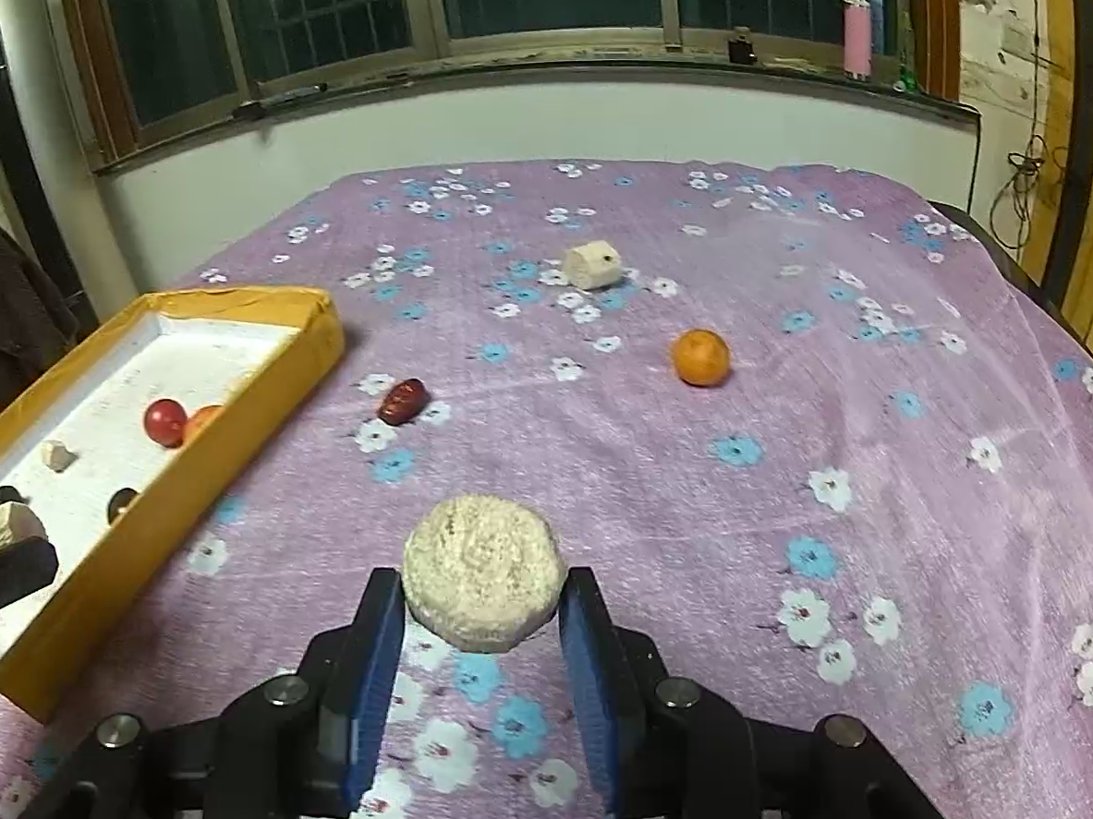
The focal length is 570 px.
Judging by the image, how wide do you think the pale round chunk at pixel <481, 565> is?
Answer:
The pale round chunk at pixel <481, 565> is approximately 3.4 centimeters in width.
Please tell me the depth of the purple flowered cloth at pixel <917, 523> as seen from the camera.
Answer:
In camera coordinates, the purple flowered cloth at pixel <917, 523> has a depth of 19.4 centimeters.
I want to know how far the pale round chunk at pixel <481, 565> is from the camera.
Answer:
Relative to the camera, the pale round chunk at pixel <481, 565> sits at a depth of 11.5 centimeters.
